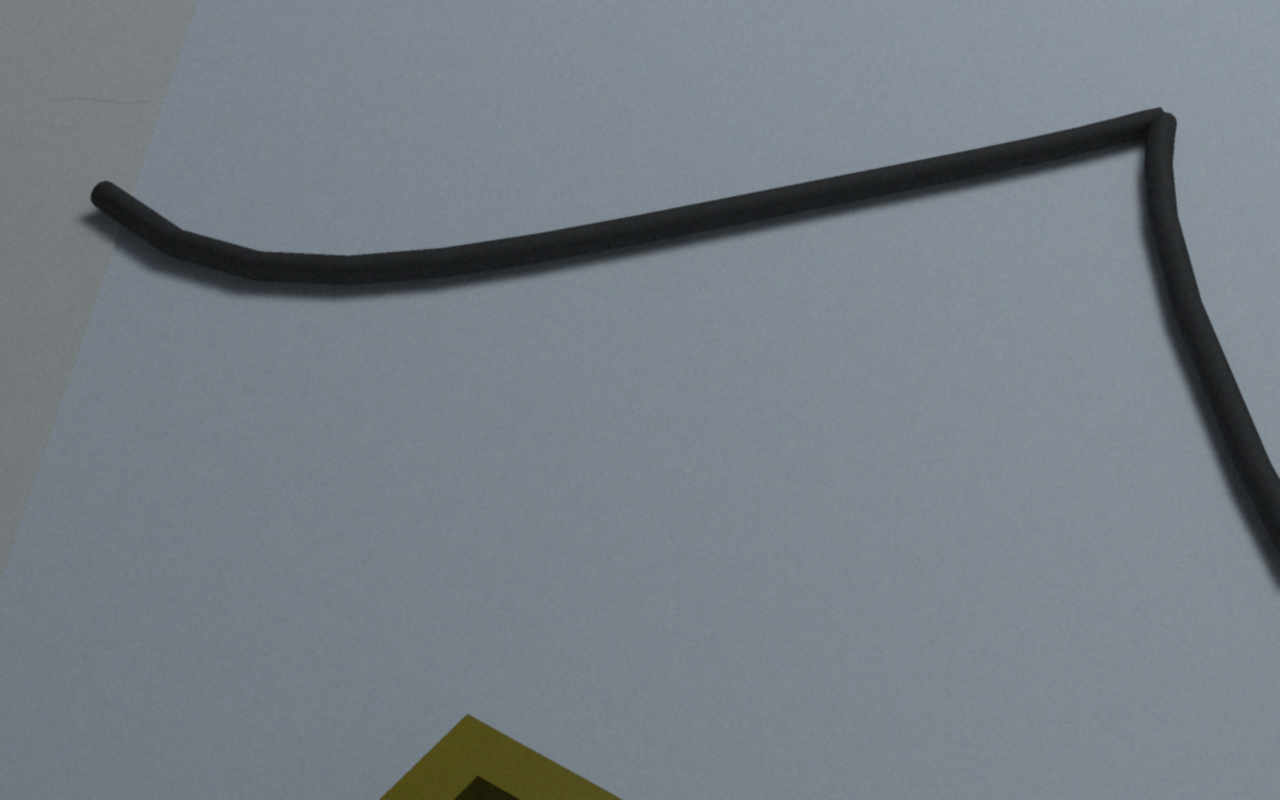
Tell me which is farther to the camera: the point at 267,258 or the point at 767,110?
the point at 767,110

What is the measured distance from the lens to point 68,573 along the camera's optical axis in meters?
0.28

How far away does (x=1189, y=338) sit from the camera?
32.7cm

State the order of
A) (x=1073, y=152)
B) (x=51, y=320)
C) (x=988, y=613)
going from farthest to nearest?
(x=1073, y=152), (x=51, y=320), (x=988, y=613)

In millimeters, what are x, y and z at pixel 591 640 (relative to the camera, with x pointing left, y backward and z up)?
(7, -276, -32)

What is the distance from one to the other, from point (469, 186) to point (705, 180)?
42mm

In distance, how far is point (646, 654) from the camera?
0.899 ft

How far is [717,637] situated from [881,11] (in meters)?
0.18

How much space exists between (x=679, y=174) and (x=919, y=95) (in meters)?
0.06

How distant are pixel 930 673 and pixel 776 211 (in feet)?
0.35

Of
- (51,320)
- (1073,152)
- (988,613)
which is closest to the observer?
(988,613)

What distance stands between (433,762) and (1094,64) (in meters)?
0.23

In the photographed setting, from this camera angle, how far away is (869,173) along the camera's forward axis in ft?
1.18

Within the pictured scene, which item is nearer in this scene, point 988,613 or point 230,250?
point 988,613

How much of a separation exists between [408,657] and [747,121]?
0.489 ft

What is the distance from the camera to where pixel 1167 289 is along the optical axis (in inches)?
13.38

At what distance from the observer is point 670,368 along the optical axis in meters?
0.32

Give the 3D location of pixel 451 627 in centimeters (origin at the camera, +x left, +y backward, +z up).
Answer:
(2.5, -27.7, -3.1)

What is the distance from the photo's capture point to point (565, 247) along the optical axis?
342 millimetres

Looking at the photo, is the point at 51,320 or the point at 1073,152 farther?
the point at 1073,152

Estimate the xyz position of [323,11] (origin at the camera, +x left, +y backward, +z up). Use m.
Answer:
(0.063, -0.411, 0.078)

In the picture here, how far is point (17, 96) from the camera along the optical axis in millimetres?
381

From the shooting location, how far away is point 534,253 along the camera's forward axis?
340 mm
